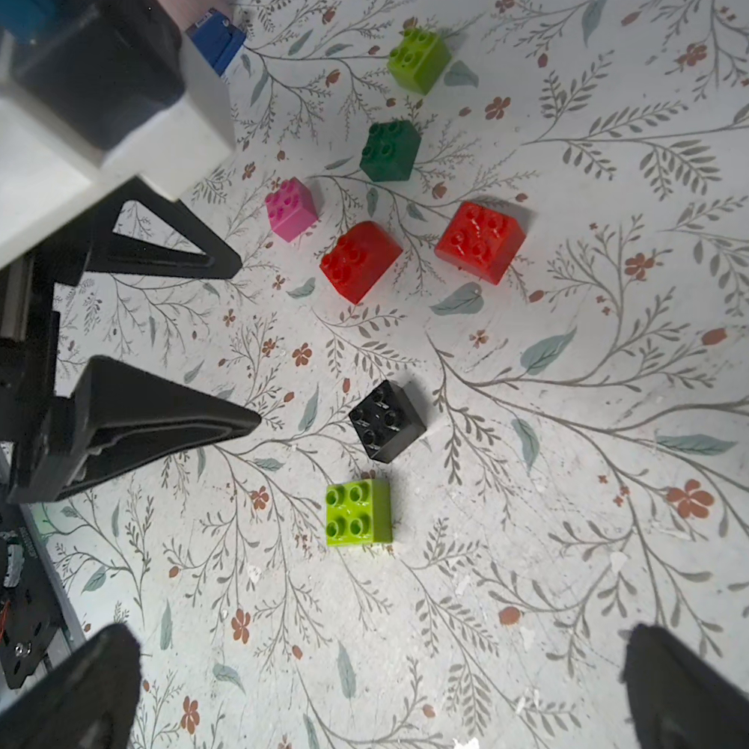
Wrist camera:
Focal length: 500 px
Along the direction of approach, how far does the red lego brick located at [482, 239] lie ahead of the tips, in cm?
22.5 cm
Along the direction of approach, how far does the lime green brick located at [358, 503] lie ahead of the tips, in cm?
15.4 cm
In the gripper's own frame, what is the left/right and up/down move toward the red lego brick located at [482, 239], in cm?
right by 5.1 cm, up by 2.2 cm
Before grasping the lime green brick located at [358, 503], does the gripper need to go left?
yes
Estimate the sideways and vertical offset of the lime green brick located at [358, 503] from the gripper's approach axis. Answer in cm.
left by 1.8 cm, down by 9.7 cm
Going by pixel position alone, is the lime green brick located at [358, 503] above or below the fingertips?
above
